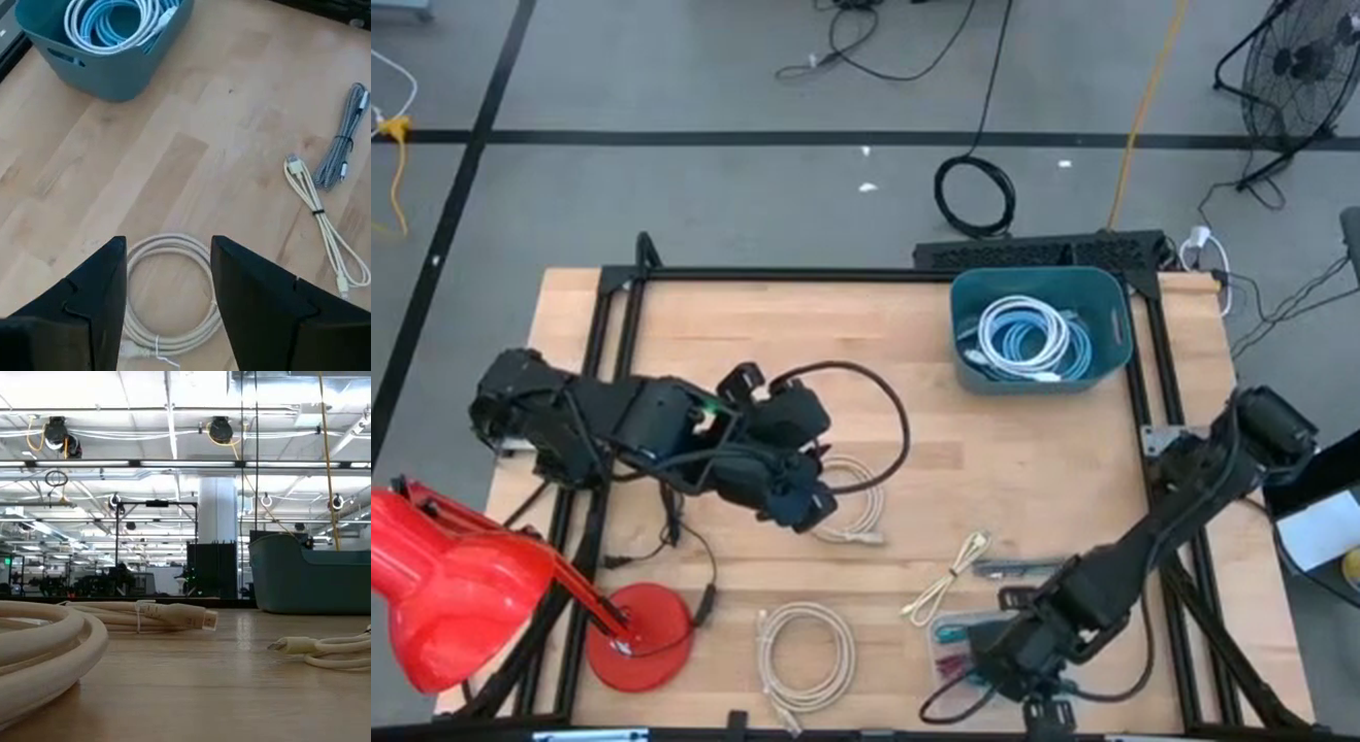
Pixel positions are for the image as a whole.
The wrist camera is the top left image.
[INFO] the thin cream USB lead seen at (324,221) distance from fingertips: 14.6 inches
